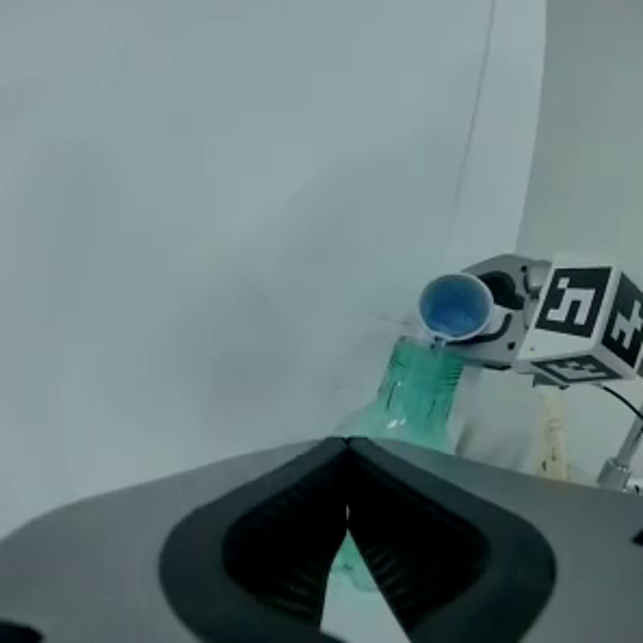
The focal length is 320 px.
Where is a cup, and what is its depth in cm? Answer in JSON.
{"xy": [455, 304], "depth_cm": 33.3}
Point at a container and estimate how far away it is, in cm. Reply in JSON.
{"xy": [412, 388], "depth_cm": 26.3}
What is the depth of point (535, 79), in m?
0.40
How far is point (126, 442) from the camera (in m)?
0.39
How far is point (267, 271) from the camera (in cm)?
39.6
